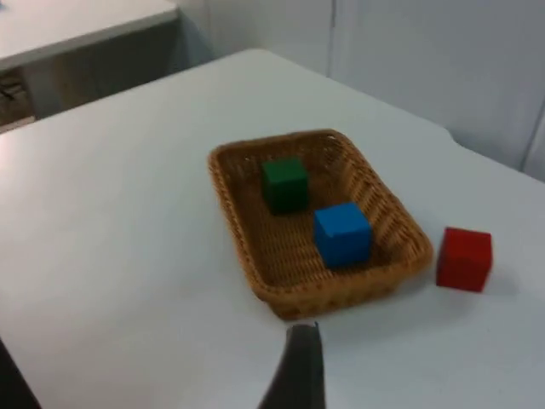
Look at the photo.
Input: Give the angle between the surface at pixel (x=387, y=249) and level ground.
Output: 72 degrees
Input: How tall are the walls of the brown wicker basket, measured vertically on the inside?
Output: 2 in
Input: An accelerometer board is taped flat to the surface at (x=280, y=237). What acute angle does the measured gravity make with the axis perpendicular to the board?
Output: 0 degrees
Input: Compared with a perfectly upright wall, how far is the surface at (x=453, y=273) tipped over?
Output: 1 degree
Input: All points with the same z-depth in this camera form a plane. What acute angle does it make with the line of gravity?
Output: 39 degrees
